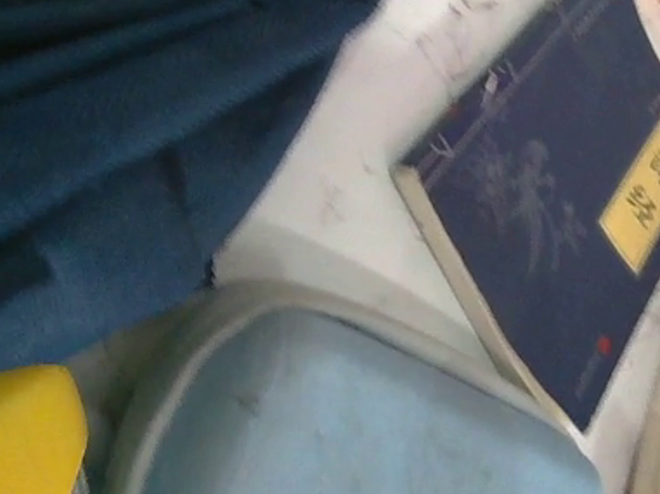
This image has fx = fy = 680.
[request] Estimate the distance from the camera to the surface at (x=496, y=71).
A: 12.0 cm
B: 5.9 cm
C: 24.1 cm
[reply] C
[request] Estimate the distance from the camera to the surface at (x=607, y=160).
A: 60.8 cm
B: 29.2 cm
[reply] B
[request] Estimate the distance from the camera to the surface at (x=601, y=286).
A: 27.7 cm
B: 17.6 cm
[reply] A
[request] Estimate the distance from the camera to the surface at (x=610, y=295).
A: 27.9 cm
B: 50.7 cm
C: 15.3 cm
D: 8.4 cm
[reply] A
[request] Estimate the distance from the camera to the surface at (x=572, y=318).
A: 26.3 cm
B: 38.5 cm
C: 56.2 cm
[reply] A
[request] Estimate the distance from the camera to the surface at (x=624, y=11).
A: 19.6 cm
B: 30.5 cm
C: 73.7 cm
D: 47.4 cm
[reply] B
[request] Has the surface at (x=653, y=71) got more than 80 cm of space between it and the camera?
A: Yes
B: No
[reply] B
